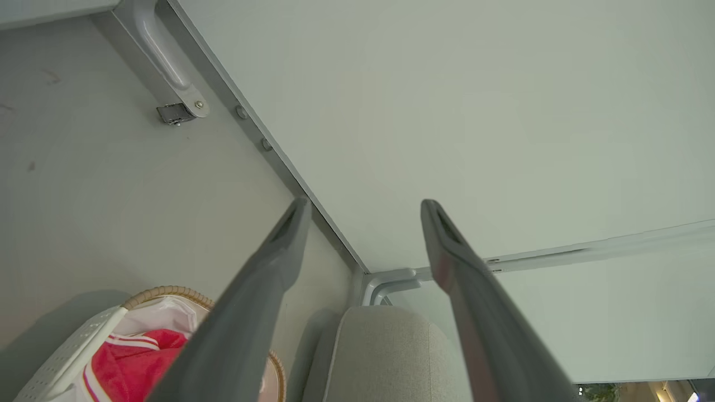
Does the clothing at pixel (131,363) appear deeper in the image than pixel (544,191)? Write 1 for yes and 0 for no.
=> 0
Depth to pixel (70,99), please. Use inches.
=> 15.0 inches
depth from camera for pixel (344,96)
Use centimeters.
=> 56.6 centimeters
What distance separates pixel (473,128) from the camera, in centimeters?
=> 56.3 centimeters
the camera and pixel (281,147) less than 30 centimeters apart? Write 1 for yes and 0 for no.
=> 0
